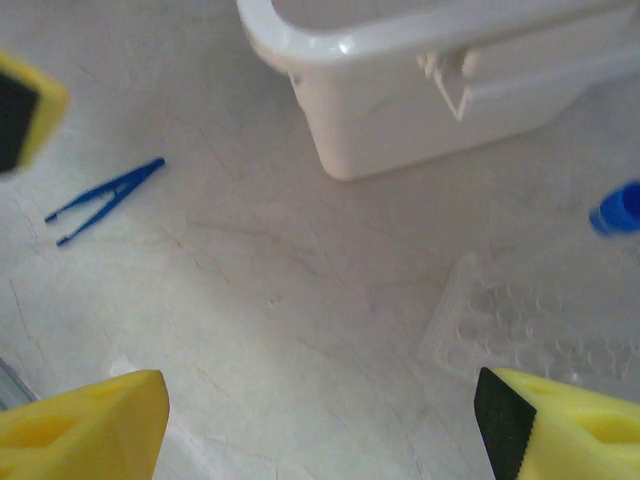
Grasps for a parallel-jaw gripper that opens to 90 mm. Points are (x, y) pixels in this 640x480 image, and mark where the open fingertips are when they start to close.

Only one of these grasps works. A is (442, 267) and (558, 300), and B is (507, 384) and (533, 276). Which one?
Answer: B

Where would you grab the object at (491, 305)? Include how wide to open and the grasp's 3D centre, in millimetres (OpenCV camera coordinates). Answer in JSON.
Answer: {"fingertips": [[496, 383], [529, 277]], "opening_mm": 76, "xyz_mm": [134, 59, 264]}

